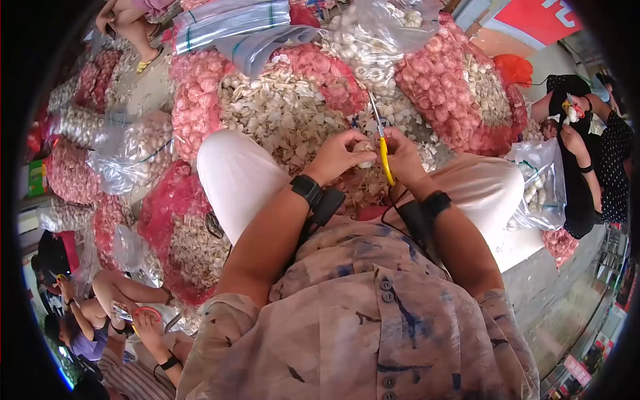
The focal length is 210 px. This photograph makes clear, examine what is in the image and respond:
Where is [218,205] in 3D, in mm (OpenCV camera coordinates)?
(-212, -13, 342)

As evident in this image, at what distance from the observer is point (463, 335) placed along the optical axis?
0.446 feet

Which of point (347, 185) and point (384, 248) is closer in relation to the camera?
point (384, 248)

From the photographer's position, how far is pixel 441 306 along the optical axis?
0.525ft

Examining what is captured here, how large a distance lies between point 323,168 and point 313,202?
0.203 ft

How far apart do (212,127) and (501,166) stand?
0.771 metres

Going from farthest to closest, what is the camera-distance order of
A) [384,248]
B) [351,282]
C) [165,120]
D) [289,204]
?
[165,120] > [289,204] > [384,248] > [351,282]

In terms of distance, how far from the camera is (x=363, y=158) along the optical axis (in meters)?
0.378

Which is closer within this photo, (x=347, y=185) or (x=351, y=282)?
(x=351, y=282)

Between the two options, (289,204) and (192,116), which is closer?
(289,204)

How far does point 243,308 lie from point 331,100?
644mm

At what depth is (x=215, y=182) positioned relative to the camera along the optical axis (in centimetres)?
33.1

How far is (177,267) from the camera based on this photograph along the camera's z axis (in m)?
0.791

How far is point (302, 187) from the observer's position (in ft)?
1.125

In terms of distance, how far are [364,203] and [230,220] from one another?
40.7 cm

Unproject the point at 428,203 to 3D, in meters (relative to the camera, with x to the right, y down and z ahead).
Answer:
(0.164, -0.016, 0.323)

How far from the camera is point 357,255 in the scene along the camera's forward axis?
271mm

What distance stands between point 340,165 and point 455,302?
28.7 centimetres

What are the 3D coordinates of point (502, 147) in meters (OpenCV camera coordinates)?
(0.781, -0.299, 0.661)

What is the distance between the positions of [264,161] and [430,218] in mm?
320

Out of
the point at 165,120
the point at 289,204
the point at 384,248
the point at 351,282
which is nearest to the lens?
the point at 351,282

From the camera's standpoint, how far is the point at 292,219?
0.336 metres

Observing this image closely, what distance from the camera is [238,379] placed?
4.51 inches
